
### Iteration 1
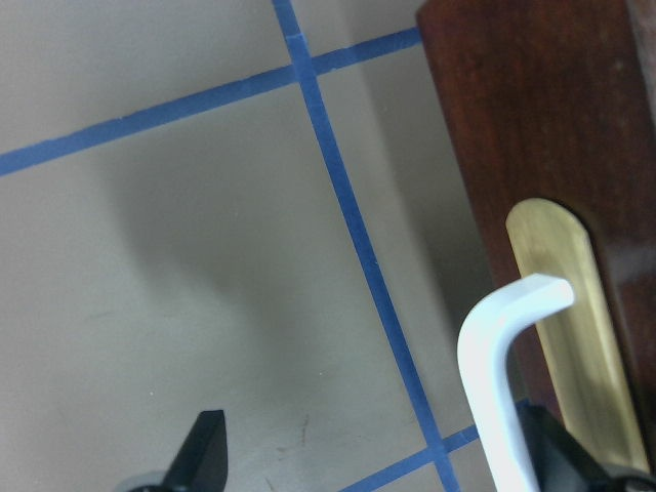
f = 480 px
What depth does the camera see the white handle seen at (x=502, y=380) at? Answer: 139 millimetres

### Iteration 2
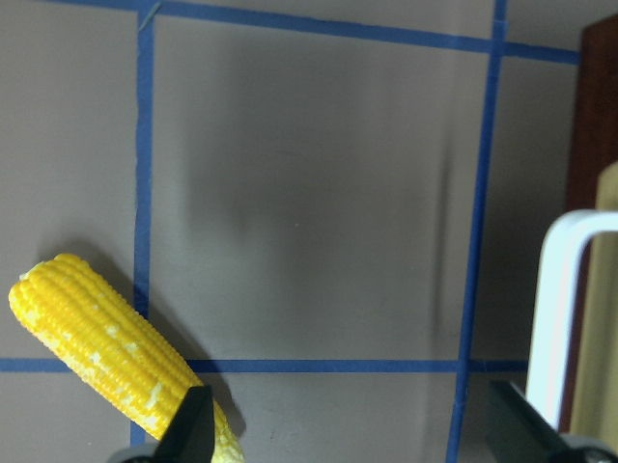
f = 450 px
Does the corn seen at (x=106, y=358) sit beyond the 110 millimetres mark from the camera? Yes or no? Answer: Yes
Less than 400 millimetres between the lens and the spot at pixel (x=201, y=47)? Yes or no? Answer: Yes
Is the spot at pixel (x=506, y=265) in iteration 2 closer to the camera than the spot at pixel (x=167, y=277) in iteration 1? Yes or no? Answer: No
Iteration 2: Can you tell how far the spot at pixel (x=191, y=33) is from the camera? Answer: 288 millimetres
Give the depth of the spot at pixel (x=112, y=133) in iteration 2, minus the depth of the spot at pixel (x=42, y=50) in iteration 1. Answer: 55 millimetres
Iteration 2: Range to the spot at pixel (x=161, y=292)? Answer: 307 millimetres
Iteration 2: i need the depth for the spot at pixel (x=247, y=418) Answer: 329 millimetres
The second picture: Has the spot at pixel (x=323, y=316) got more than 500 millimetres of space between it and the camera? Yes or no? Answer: No
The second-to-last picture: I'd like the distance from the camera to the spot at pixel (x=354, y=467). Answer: 283 millimetres
